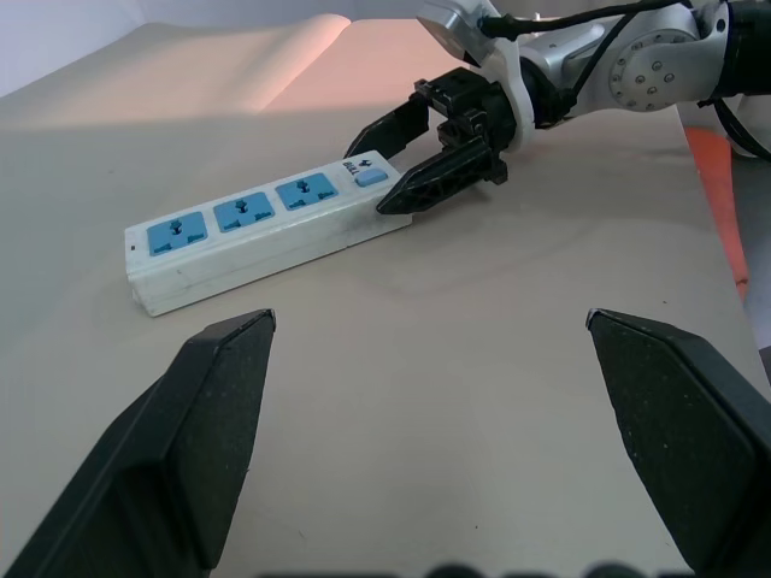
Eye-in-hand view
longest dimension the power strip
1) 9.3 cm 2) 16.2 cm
2
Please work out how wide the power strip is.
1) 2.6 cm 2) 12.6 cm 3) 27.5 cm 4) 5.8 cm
4
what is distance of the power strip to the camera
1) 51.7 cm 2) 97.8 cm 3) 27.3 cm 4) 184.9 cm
3
